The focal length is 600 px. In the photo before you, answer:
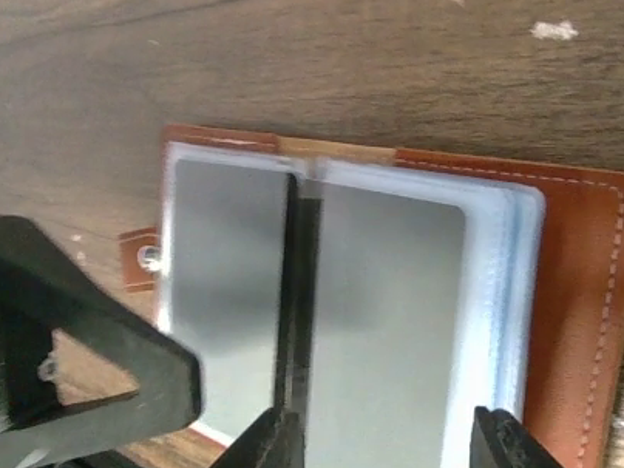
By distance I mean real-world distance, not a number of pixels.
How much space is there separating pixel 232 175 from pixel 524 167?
9.0 cm

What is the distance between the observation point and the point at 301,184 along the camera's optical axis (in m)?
0.162

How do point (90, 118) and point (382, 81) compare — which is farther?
point (90, 118)

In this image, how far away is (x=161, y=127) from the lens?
0.226m

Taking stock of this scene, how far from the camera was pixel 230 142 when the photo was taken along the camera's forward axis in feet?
0.628

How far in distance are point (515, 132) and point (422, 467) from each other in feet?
0.265

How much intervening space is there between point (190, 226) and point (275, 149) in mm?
42

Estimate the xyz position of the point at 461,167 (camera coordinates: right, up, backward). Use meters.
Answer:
(0.034, 0.015, -0.136)

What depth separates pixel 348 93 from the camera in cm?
16.1

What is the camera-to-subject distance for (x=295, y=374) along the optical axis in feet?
0.553

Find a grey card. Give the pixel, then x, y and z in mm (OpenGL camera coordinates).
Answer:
(373, 339), at (15, -26, -147)

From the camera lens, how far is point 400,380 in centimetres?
14.2

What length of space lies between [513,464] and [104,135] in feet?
0.736

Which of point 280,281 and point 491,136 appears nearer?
point 491,136

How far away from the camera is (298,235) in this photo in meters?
0.163

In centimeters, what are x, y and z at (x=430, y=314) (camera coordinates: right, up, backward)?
(2.7, -1.8, -13.5)

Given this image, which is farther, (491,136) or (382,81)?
(382,81)

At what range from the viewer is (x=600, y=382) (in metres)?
0.118
